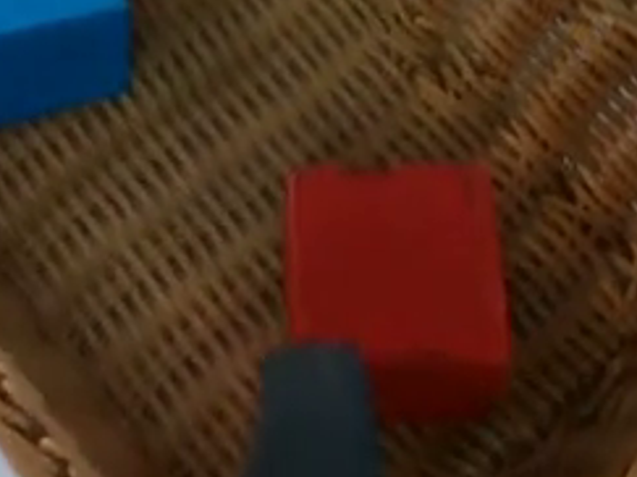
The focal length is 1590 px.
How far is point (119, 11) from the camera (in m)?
0.407
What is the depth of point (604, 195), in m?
0.428
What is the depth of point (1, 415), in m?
0.354
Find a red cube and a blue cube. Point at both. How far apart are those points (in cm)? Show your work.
Red cube: at (394, 252), depth ≈ 37.2 cm
Blue cube: at (27, 1), depth ≈ 40.4 cm
Difference in the image plane ≈ 10.7 cm
Depth difference = 40.4 - 37.2 = 3.2 cm
Distance = √(difference in the image plane² + depth difference²) = √(10.7² + 3.2²) = 11.2 cm
